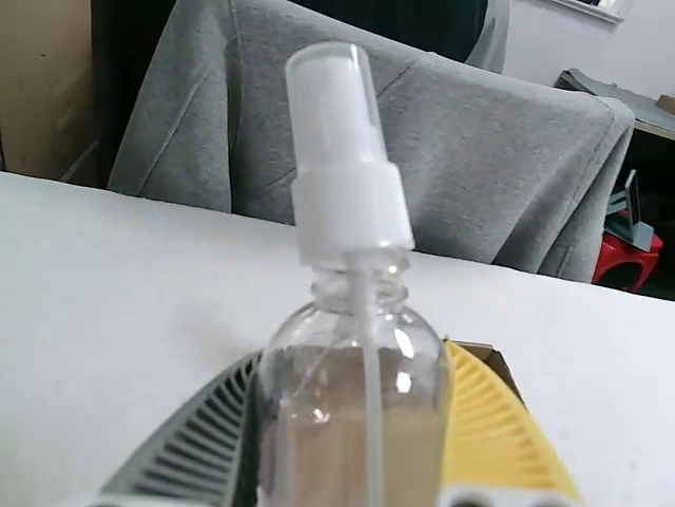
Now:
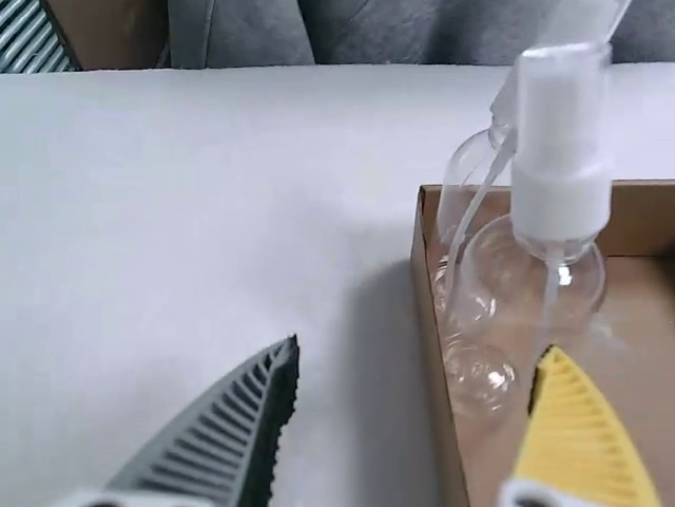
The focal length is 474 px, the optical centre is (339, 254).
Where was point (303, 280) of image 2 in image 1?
[190, 380]
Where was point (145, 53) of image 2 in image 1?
[72, 151]
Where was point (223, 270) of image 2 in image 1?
[126, 363]
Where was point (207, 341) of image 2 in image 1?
[101, 419]
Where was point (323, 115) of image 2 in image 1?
[231, 253]
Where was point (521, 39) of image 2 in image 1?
hidden
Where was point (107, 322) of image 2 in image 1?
[18, 392]
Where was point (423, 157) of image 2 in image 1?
[301, 298]
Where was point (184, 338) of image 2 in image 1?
[82, 414]
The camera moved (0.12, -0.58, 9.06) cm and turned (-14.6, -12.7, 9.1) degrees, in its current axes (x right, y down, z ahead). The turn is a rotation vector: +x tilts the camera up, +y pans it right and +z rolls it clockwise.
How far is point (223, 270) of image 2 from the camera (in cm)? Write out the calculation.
In image 1: (126, 363)
Lens distortion: small
With the camera's turn undone = (126, 363) rotated by (14.6, 12.7, -9.1) degrees = (256, 259)
Shift in x = 256 - 223 = 33 px
Pixels from centre = 256 - 339 = -83 px
Depth = (focal length × move right - pixels from centre × move ahead) / shift = (474 × 0.12 - (-83) × 9.06) / 33 = (56.88 - (-751.98)) / 33 = 808.86 / 33 = 24.5 cm
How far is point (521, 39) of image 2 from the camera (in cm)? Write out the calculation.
In image 1: hidden, so can't triangulate
Depth ≈ 34.3 cm
